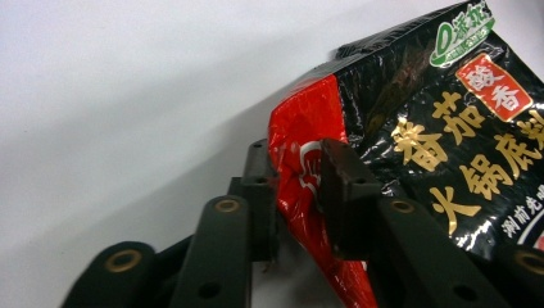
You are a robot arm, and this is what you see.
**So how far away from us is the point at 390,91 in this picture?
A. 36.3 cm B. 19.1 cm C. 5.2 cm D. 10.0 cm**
D

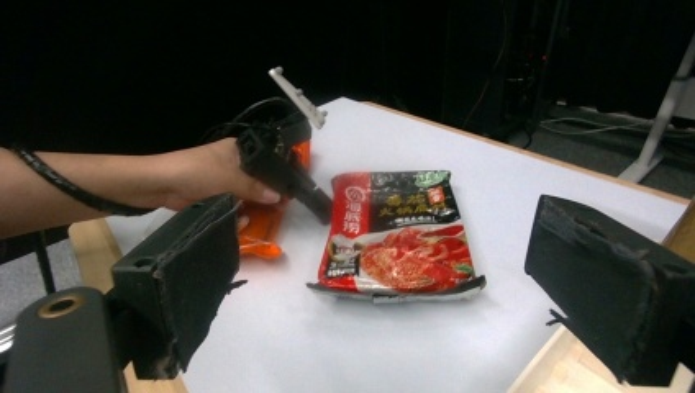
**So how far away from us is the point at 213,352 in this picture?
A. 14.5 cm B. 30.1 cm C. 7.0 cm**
B

